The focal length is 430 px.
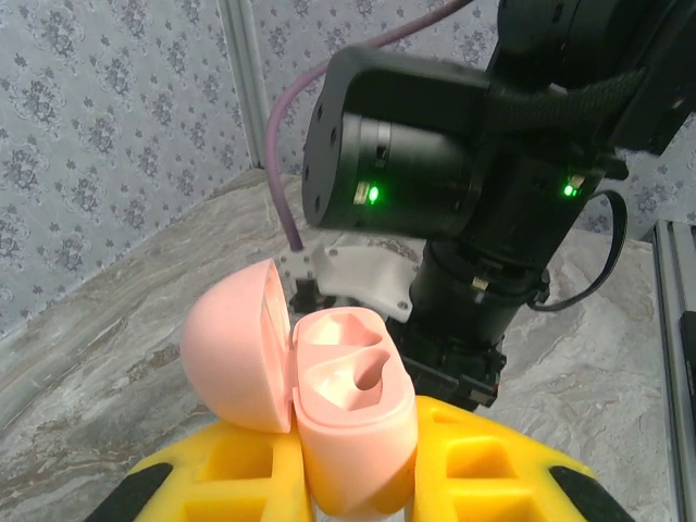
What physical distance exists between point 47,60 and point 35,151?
11.2 cm

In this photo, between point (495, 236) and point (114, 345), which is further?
point (114, 345)

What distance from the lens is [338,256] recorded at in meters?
0.256

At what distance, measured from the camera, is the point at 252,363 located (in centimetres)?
6.1

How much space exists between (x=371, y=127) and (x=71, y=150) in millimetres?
579

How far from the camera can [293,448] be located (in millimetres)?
66

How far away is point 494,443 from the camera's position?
6.9cm

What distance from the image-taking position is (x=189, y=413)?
0.422 metres

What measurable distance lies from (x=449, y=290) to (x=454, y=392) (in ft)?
0.169

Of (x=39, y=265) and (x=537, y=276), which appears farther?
(x=39, y=265)

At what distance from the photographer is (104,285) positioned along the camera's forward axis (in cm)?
59.3

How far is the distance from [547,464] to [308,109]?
2.721 feet

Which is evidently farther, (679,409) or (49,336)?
(49,336)

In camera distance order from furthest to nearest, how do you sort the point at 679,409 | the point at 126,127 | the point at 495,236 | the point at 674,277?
the point at 126,127 > the point at 674,277 > the point at 679,409 > the point at 495,236

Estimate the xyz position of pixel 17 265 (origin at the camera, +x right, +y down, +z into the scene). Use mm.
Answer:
(-428, 5, 538)

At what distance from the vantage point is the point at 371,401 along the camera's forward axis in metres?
0.075

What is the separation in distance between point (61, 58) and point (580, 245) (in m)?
0.734

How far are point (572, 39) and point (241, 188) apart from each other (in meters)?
0.719

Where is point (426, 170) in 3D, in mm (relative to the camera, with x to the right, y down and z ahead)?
(26, -33, 154)

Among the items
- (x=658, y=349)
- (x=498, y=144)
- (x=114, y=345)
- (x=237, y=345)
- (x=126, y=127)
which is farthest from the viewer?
(x=126, y=127)

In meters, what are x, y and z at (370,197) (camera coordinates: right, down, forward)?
(0.006, -0.023, 0.153)

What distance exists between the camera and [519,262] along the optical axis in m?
0.191

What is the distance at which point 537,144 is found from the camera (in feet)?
0.519
